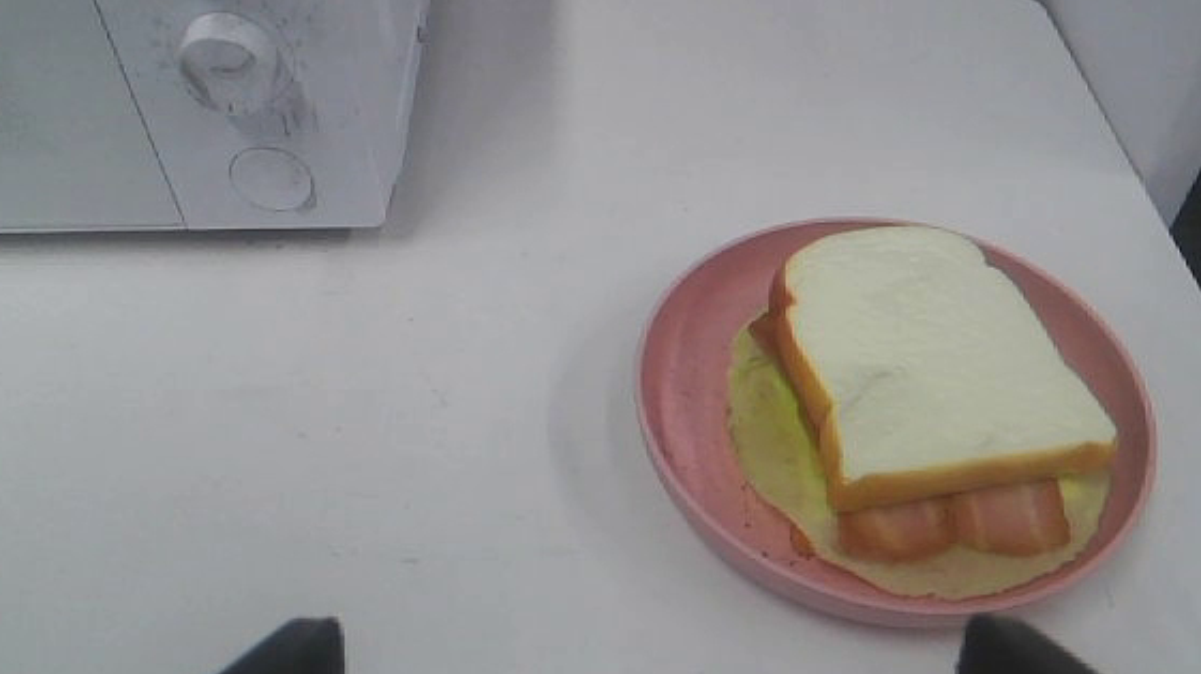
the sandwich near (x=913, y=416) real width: 130 mm.
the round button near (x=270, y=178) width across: 35 mm.
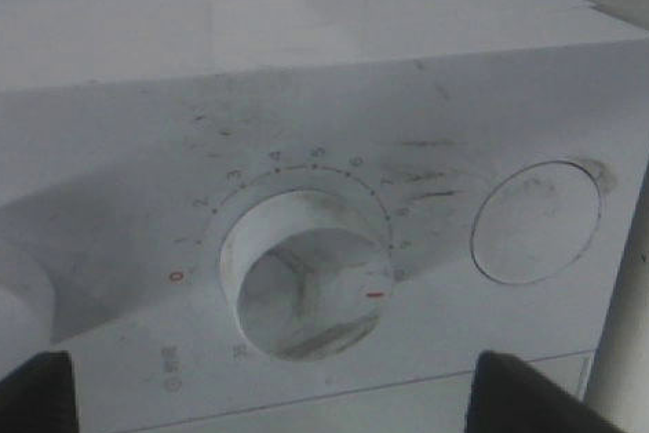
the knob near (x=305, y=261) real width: 35 mm.
